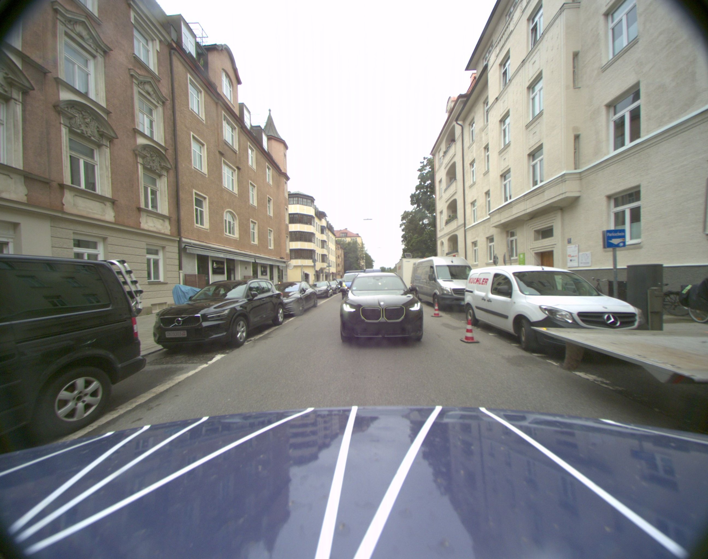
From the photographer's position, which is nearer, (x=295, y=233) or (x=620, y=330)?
(x=620, y=330)

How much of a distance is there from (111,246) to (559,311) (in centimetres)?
1425

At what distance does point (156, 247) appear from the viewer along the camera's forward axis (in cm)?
1176

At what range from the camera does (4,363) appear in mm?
2192

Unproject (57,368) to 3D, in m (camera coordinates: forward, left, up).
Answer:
(2.54, 3.04, -0.88)

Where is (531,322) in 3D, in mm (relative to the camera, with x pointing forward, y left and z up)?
(4634, -3286, -747)

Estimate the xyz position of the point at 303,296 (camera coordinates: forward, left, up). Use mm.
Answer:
(11417, 2385, -625)

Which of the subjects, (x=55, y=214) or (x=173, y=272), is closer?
(x=55, y=214)

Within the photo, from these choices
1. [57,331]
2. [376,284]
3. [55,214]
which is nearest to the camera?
[57,331]

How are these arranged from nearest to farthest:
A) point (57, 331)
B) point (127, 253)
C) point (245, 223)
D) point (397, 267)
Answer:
point (57, 331), point (127, 253), point (245, 223), point (397, 267)

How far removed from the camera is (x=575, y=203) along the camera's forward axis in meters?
11.1

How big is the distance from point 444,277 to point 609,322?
27.7ft

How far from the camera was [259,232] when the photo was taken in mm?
22872

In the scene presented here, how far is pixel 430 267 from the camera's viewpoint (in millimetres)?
12325

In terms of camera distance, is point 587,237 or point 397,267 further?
point 397,267

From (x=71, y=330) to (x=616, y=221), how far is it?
1524 centimetres

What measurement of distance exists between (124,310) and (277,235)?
2519 cm

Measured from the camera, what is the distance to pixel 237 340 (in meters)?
5.81

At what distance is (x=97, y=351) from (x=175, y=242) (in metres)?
12.1

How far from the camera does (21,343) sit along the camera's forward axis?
229 centimetres

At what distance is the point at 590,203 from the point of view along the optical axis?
10.4 metres

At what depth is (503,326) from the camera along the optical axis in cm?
565

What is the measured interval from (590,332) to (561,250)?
10122 millimetres
